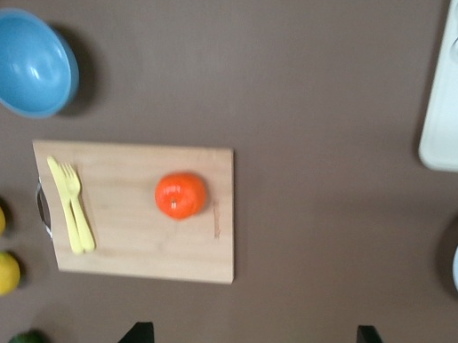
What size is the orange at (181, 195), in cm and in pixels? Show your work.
Physical size ≈ 7.6 cm
Edges: (155, 195), (206, 195)
Size in the image = 206 − 155 = 51 px
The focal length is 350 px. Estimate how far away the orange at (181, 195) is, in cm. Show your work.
Distance from the camera = focal length × physical size ÷ size in the image = 350 × 7.6 ÷ 51 = 52.2 cm
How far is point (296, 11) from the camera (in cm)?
47.8
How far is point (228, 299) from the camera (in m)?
0.646
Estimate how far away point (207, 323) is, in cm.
66.9
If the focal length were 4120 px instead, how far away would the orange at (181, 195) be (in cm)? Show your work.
Distance from the camera = focal length × physical size ÷ size in the image = 4120 × 7.6 ÷ 51 = 614.0 cm
